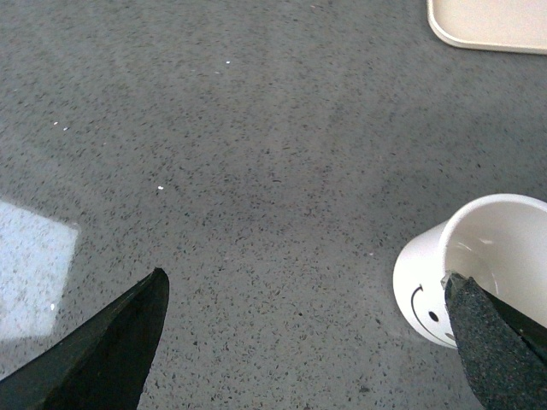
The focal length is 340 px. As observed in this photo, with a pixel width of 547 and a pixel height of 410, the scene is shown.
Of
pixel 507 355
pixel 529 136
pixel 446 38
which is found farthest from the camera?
pixel 446 38

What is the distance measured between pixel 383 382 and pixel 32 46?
423 millimetres

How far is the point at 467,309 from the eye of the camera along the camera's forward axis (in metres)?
0.09

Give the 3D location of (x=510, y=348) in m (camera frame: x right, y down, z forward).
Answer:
(0.053, 0.031, 0.075)

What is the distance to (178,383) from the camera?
0.771ft

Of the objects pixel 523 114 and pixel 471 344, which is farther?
pixel 523 114

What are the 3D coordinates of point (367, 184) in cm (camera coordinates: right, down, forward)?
(7.9, -2.2, 28.4)

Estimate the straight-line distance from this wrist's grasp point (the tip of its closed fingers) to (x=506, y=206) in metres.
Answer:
0.16

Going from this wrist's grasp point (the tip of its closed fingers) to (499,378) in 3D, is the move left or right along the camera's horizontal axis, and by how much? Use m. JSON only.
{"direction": "right", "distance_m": 0.044}

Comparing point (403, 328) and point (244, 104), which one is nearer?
point (403, 328)

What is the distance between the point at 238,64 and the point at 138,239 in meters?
0.18

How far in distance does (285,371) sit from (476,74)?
0.31 meters

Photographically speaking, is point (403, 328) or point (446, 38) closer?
point (403, 328)

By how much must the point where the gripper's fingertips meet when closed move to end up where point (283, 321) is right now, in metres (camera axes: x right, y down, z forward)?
(-0.001, 0.061, 0.150)

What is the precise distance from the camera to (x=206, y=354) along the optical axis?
242 mm

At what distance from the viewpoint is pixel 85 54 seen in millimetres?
319

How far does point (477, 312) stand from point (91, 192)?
0.913ft

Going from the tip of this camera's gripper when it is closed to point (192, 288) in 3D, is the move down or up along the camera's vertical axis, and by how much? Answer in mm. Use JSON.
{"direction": "down", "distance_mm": 37}

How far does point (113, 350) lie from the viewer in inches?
2.83

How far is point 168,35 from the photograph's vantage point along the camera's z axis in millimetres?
328

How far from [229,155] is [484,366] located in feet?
0.79

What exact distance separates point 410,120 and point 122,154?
0.25 m

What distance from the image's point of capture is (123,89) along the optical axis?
0.31 metres

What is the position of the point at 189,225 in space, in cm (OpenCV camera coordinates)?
(-6.6, 1.2, 26.9)

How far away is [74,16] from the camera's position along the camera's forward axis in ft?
1.10

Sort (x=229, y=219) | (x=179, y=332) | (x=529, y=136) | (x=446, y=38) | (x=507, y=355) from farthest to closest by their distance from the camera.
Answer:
(x=446, y=38), (x=529, y=136), (x=229, y=219), (x=179, y=332), (x=507, y=355)

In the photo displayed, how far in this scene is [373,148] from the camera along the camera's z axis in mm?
294
